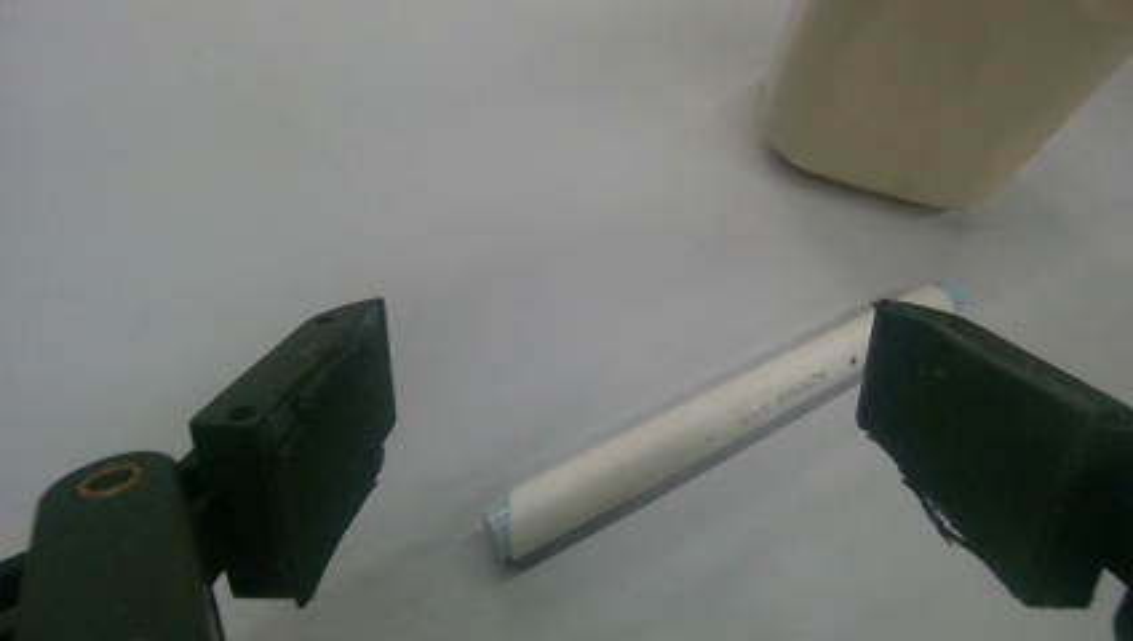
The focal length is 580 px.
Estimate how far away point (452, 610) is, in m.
0.114
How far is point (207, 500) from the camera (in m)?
0.065
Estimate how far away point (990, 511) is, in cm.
7.3
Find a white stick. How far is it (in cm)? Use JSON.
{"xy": [626, 466], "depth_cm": 12.4}
